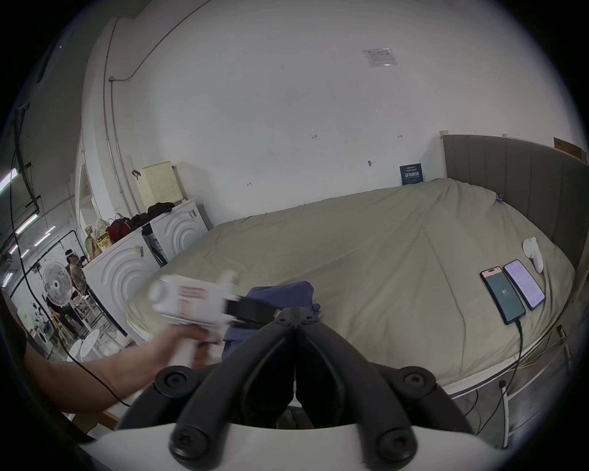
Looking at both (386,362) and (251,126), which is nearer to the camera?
(386,362)

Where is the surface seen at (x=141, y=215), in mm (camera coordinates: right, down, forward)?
(-1382, -183, 1169)

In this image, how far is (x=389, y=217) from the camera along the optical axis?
0.671m

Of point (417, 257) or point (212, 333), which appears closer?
point (212, 333)

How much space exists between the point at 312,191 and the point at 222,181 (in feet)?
2.760

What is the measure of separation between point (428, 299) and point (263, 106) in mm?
1489

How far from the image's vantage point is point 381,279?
402 millimetres

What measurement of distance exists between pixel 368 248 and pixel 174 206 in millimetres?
1559

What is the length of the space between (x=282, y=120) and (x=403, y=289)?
1302 millimetres

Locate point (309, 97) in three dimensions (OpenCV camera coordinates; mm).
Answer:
(106, -989, 996)

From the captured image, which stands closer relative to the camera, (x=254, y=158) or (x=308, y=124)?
(x=308, y=124)

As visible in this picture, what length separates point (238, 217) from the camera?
162.1 cm

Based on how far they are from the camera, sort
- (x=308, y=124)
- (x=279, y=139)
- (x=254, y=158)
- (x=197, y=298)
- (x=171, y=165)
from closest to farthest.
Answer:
(x=197, y=298)
(x=308, y=124)
(x=279, y=139)
(x=254, y=158)
(x=171, y=165)

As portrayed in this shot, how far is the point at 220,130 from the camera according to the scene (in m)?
1.255

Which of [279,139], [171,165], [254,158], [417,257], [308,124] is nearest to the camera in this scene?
[417,257]

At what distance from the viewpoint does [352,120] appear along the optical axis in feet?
3.302

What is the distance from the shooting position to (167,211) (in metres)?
1.212

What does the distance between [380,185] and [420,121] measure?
0.604 meters

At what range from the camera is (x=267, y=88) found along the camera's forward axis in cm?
101.2

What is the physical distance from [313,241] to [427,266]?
43.0cm

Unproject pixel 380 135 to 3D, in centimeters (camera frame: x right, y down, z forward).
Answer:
(60.4, -70.8, 100.3)

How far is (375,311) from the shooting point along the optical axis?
13.00 inches

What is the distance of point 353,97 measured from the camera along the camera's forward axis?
3.026 feet
